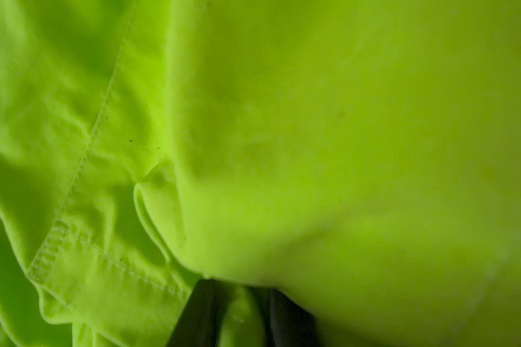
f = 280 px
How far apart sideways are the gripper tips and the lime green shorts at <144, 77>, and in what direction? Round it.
left: 3 cm
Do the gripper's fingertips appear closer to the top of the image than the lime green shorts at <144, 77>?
no
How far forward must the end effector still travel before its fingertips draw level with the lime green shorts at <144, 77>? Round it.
3 cm
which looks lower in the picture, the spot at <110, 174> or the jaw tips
the jaw tips
